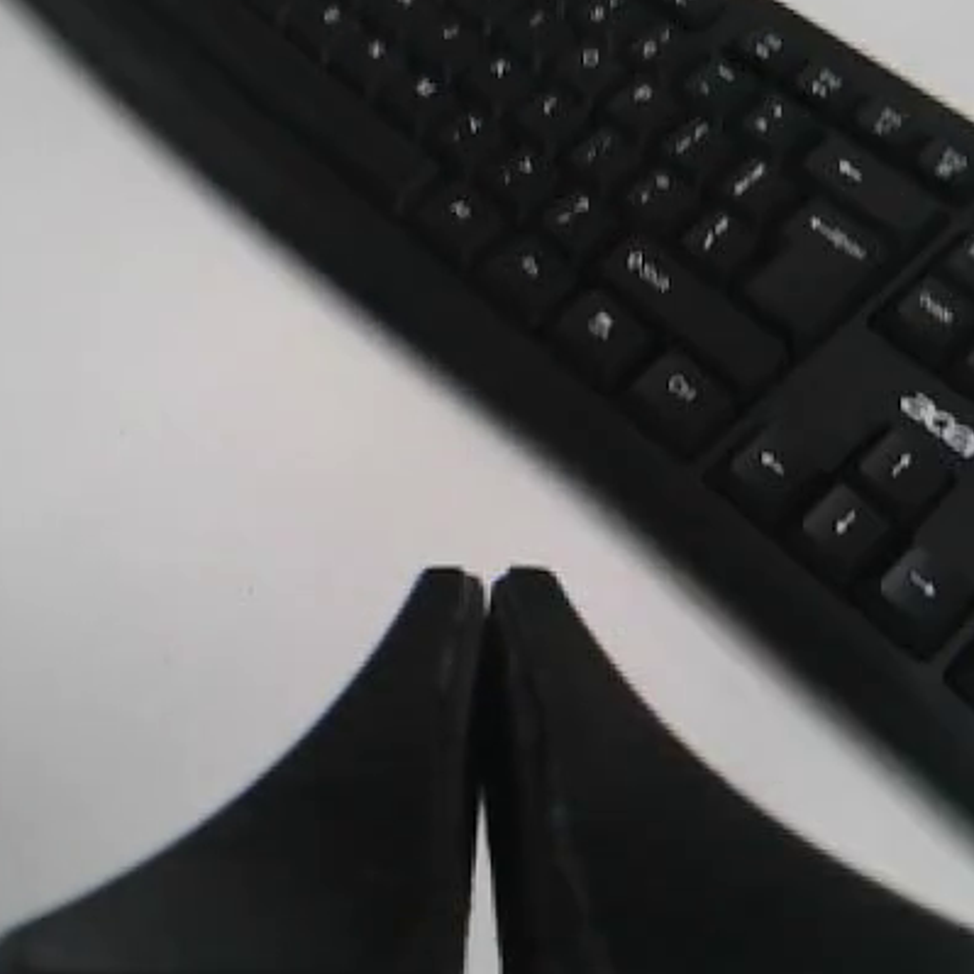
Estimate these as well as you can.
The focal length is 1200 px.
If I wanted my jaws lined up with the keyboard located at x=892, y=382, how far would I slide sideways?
4 inches to the right
